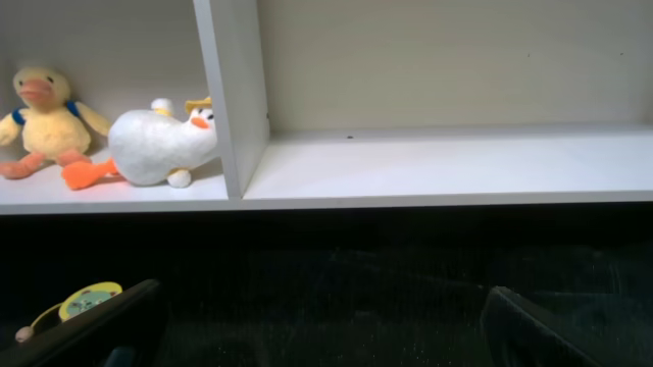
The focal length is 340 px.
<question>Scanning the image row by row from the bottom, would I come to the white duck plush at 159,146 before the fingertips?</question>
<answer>no</answer>
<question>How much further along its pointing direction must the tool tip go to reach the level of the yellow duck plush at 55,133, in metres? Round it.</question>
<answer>~0.29 metres</answer>
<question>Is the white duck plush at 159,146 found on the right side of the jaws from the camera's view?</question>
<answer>no</answer>
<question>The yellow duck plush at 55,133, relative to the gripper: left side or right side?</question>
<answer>left</answer>
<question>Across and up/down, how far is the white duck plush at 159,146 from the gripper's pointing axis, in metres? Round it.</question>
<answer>left 0.17 metres / down 0.05 metres</answer>
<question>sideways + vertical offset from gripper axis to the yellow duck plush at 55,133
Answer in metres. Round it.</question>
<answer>left 0.32 metres / down 0.05 metres</answer>
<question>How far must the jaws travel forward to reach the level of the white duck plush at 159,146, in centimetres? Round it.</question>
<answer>~23 centimetres</answer>
